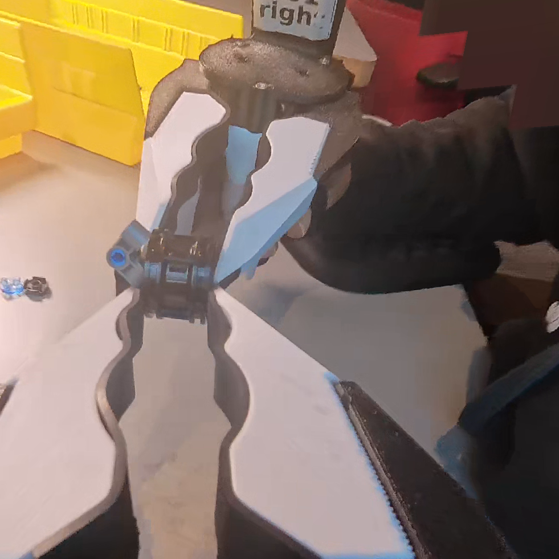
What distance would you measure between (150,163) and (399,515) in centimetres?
15.2

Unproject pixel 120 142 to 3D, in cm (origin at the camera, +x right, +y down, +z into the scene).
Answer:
(-15.1, -12.6, 42.6)

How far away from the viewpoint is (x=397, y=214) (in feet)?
1.200

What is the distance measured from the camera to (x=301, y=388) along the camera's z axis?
3.76 inches

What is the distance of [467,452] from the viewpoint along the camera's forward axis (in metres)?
0.264

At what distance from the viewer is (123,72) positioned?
38.2 centimetres

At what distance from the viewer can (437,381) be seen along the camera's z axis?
0.306 m

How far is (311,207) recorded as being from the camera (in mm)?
231

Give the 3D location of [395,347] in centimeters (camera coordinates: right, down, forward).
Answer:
(7.2, 4.8, 32.1)

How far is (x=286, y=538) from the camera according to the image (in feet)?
0.208

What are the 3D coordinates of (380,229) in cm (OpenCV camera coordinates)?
(7.1, -3.3, 37.6)

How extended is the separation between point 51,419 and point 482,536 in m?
0.072

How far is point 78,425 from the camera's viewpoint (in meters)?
0.076

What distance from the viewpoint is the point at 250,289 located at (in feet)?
1.094
